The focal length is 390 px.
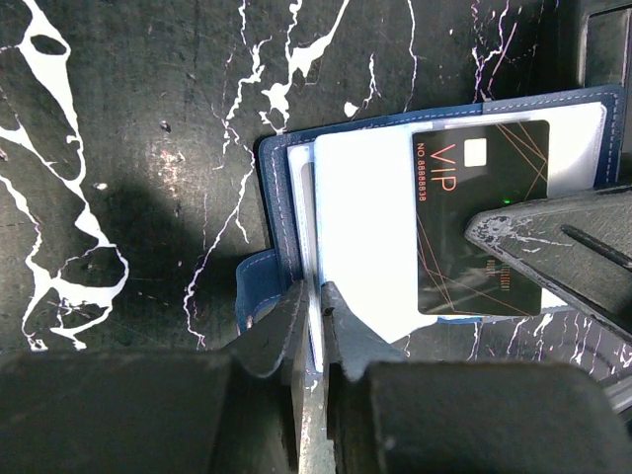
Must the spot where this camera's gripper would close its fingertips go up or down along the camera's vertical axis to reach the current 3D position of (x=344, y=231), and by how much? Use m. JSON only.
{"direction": "up", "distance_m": 0.023}

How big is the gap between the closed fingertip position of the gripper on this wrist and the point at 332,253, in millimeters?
16

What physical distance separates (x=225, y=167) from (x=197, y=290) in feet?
0.144

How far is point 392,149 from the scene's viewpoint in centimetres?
15.6

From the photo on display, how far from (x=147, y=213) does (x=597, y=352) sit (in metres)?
0.382

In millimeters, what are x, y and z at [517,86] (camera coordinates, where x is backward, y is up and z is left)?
(-199, 81, -105)

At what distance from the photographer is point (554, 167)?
0.159 metres

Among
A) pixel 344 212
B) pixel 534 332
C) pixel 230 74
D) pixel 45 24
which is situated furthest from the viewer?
pixel 534 332

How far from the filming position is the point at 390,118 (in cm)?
15.9

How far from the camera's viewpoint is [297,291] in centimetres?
12.9

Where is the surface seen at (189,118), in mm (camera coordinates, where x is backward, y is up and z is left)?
(-121, 38, 40)

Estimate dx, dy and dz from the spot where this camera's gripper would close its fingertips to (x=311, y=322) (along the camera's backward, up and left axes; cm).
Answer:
(-0.6, -1.4, 0.0)

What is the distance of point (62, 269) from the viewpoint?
0.112 m

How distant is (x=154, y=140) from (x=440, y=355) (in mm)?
183

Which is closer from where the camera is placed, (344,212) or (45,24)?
(45,24)

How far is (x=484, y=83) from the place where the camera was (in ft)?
0.609

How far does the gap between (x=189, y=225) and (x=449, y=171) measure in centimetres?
10.8

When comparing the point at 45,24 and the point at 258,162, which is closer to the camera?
the point at 45,24

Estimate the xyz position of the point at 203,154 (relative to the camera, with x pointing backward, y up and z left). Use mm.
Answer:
(-125, 28, 37)

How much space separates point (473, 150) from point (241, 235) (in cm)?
10.3

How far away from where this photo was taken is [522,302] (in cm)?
17.0

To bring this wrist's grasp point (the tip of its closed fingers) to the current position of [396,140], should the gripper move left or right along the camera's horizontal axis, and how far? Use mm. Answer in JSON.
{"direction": "right", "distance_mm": 34}

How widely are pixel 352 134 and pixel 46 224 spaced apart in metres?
0.103

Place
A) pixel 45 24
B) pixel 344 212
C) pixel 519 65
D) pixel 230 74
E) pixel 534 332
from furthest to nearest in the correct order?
pixel 534 332 → pixel 519 65 → pixel 344 212 → pixel 230 74 → pixel 45 24

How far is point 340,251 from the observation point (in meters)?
0.152

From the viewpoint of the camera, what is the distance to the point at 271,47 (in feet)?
0.423
